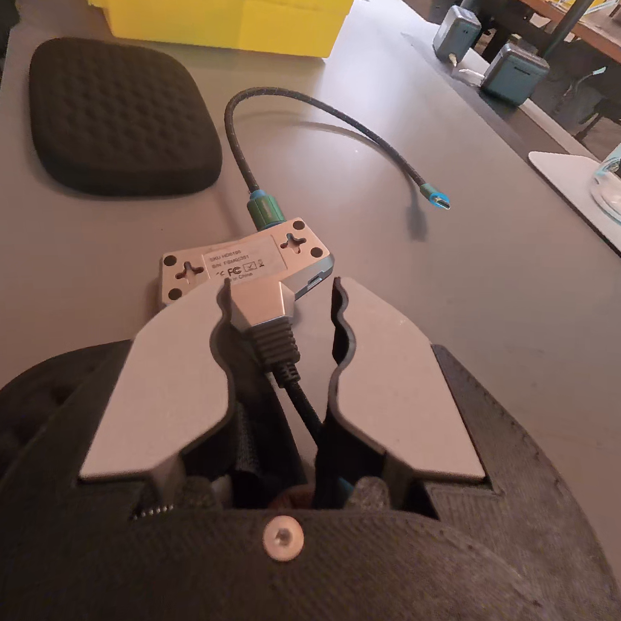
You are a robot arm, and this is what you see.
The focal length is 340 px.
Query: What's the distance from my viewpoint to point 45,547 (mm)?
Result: 50 millimetres
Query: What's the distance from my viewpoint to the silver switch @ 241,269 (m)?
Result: 0.18 metres
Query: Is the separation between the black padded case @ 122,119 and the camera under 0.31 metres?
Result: Yes
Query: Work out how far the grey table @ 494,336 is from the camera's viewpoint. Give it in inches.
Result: 11 inches
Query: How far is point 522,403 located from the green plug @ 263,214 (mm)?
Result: 208 millimetres
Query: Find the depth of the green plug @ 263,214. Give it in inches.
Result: 8 inches
